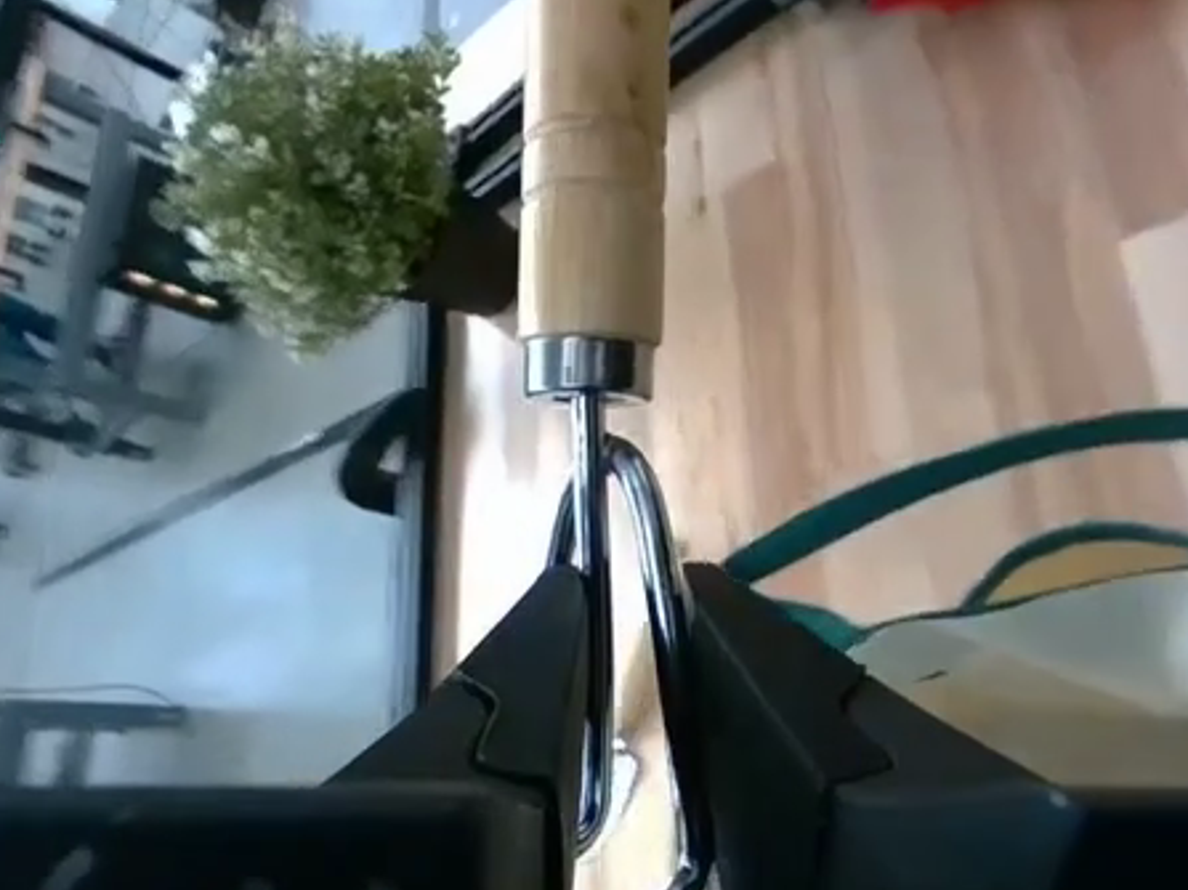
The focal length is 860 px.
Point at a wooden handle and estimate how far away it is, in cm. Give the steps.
Pixel: (596, 86)
Edges: (525, 161), (663, 164)
Span in pixels = √((663 − 525)² + (164 − 161)²) = 138 px
Actual span ≈ 1.5 cm
Depth = focal length × actual span / span in pixels = 860 × 1.5 / 138 = 9.3 cm
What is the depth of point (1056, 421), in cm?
31.5
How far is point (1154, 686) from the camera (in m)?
0.173
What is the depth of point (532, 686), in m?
0.072
